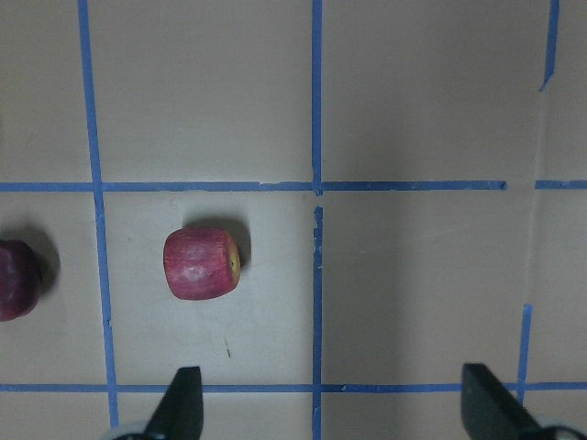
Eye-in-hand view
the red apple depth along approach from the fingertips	25cm
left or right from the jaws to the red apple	left
